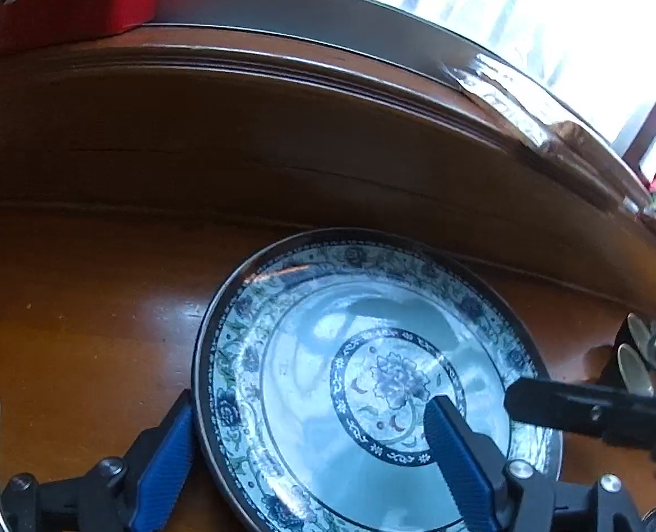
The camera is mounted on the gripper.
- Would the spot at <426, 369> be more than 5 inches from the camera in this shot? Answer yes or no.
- yes
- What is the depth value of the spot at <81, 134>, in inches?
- 5.4 inches
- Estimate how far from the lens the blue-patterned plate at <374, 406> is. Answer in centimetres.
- 13.2 centimetres
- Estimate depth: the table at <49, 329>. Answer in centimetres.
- 10.9 centimetres
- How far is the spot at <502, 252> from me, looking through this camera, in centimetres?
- 23.3 centimetres
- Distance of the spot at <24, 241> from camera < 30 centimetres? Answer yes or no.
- yes
